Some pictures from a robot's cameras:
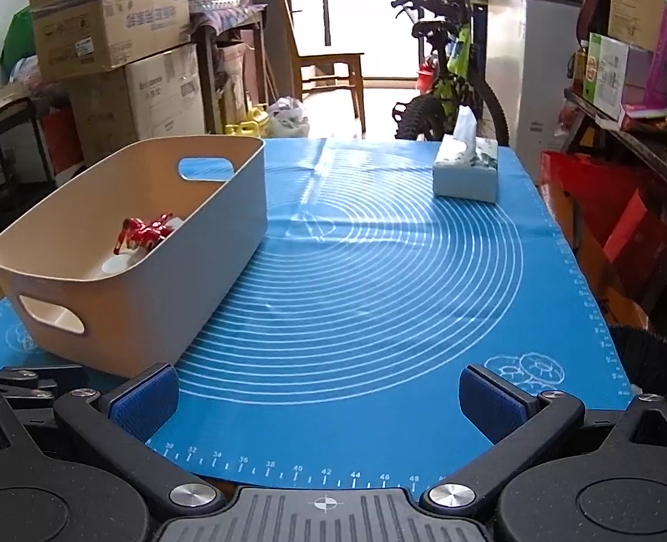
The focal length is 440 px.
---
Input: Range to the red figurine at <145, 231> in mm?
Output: Around 392 mm.
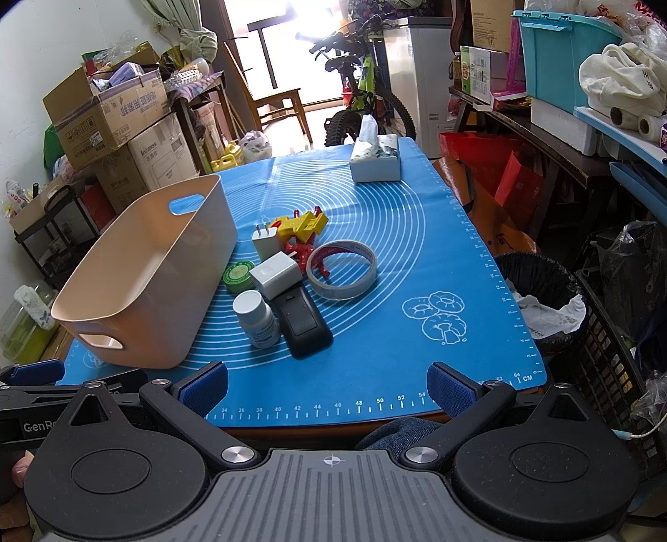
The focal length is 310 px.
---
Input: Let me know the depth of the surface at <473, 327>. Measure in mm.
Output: Around 307 mm.
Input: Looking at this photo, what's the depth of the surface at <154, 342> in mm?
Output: Around 293 mm.
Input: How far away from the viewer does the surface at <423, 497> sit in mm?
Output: Around 45 mm.
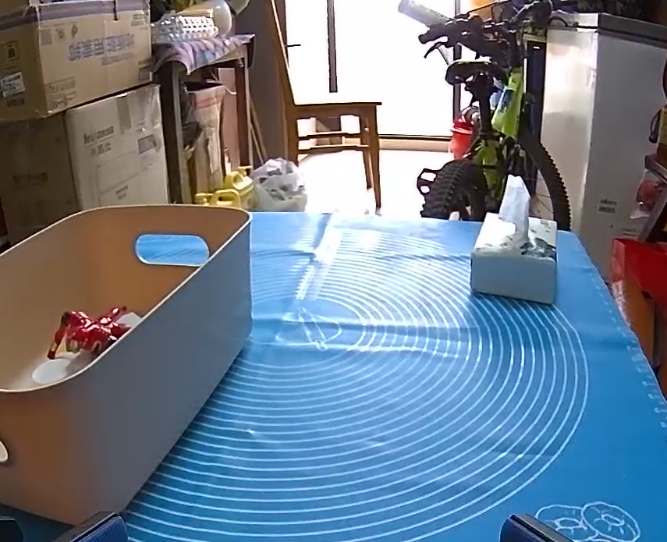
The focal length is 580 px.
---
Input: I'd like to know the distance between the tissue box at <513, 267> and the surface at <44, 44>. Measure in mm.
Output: Around 955 mm.
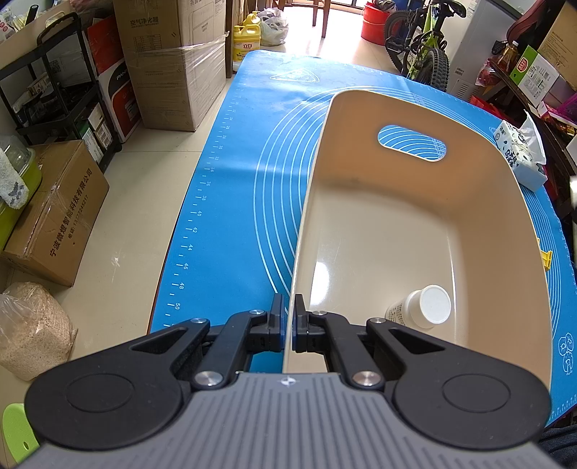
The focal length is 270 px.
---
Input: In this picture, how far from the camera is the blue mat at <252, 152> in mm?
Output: Around 320 mm.
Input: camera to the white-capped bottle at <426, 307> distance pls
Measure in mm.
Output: Around 184 mm.
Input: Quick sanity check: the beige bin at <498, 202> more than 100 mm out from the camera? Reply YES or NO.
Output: YES.
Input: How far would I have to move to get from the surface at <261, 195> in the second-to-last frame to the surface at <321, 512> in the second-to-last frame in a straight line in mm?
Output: Around 1829 mm.
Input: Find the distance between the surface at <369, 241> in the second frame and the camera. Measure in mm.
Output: Around 437 mm.
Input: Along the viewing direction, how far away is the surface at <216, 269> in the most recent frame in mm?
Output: Around 245 mm.
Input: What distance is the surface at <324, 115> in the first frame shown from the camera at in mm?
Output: Around 2562 mm.
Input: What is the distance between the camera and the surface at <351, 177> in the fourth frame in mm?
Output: Around 295 mm.
